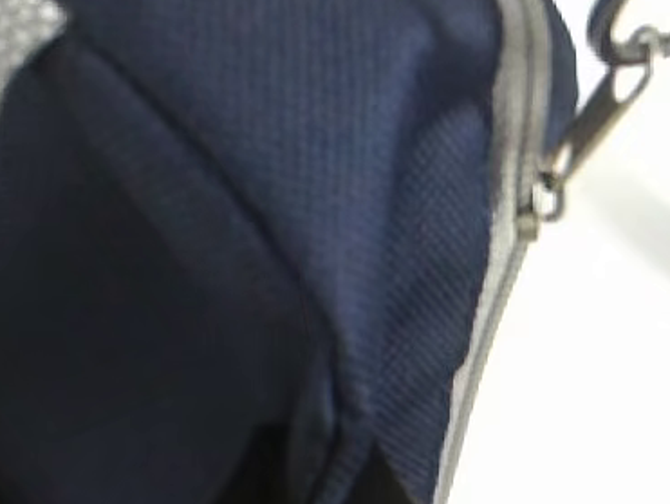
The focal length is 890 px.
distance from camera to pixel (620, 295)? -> Somewhere near 43.9 centimetres.
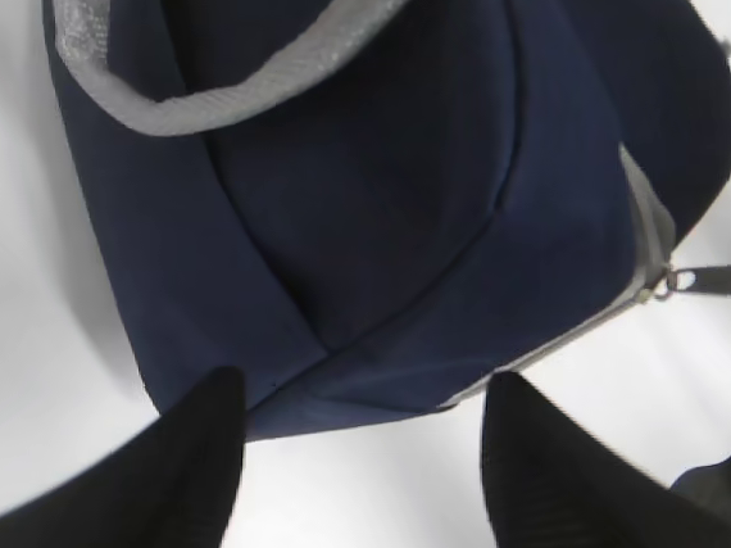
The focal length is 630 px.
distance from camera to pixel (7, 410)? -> Somewhere near 28.4 centimetres.
